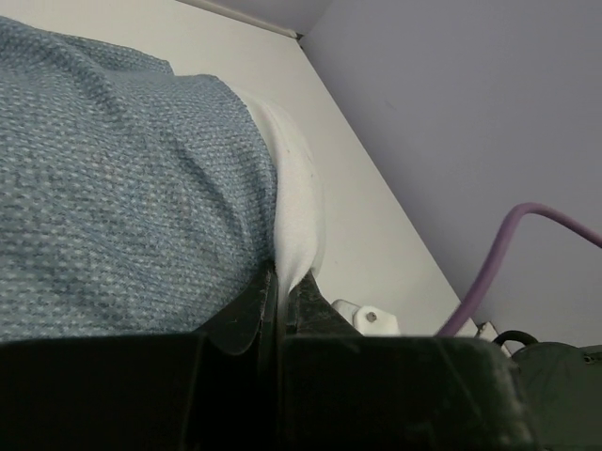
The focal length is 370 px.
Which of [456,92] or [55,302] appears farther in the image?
[456,92]

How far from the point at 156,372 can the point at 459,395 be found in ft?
0.09

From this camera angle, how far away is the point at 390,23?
0.72 m

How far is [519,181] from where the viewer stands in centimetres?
65.1

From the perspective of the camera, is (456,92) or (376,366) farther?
(456,92)

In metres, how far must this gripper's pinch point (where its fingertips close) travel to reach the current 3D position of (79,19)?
0.42

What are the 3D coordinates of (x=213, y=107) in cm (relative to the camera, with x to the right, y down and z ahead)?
(-3.8, -5.2, 15.5)

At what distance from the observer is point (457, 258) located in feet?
2.42

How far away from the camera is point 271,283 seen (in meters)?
0.12

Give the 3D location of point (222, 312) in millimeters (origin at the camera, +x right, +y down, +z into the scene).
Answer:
(-21, 21, 94)

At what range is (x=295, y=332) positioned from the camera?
0.08 m

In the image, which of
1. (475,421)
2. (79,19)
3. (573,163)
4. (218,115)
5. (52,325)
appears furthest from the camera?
(573,163)

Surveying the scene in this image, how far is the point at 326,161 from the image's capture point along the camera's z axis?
61.7 cm

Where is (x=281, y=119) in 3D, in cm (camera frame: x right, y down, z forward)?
(-1.0, -5.2, 17.2)

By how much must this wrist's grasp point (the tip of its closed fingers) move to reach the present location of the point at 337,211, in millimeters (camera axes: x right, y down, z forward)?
(57, -45, 411)

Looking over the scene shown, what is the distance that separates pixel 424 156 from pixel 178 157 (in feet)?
2.22

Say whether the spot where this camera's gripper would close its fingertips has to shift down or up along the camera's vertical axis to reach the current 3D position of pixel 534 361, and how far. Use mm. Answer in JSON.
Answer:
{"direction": "down", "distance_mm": 47}

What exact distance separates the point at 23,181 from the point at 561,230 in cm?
74.5

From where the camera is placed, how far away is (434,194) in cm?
73.9

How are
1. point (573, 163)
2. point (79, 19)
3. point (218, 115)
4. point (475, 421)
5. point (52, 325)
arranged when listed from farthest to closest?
point (573, 163)
point (79, 19)
point (218, 115)
point (52, 325)
point (475, 421)

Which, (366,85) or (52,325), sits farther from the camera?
(366,85)

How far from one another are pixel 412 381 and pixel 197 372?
0.077 ft

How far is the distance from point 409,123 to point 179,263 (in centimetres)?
70.1

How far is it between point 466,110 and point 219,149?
2.160ft

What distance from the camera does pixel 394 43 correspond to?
0.73 m

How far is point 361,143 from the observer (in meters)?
0.80

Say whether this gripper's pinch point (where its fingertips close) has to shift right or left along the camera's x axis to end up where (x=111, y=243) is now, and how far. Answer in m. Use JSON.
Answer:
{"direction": "left", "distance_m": 0.055}
